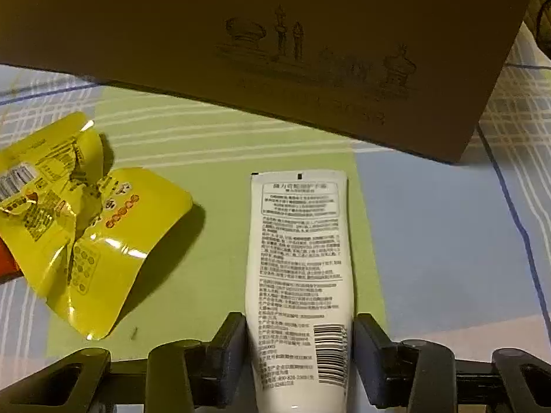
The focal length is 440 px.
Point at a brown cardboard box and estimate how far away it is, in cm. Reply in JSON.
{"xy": [241, 10], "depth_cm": 17.3}
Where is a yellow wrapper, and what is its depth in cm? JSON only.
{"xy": [83, 219], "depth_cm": 17.6}
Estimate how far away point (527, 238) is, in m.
0.193
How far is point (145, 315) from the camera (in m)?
0.174
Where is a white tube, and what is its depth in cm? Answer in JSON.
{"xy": [299, 260], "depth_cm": 15.8}
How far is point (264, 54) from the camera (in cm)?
19.3
